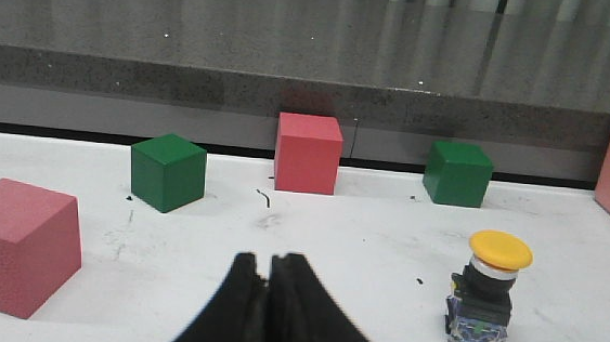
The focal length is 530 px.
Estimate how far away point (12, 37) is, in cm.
55.1
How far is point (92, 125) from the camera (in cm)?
57.3
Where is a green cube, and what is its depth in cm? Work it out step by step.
Location: (168, 165)
Edges: (169, 134), (169, 210)
Size in pixels = 210 − 134 = 76 px
Physical size ≈ 7.0 cm
Distance from the camera = focal length × physical size / size in pixels = 530 × 7.0 / 76 = 48.8 cm
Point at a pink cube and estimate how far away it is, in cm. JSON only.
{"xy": [9, 240], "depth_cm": 31.1}
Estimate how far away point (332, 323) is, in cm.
8.8
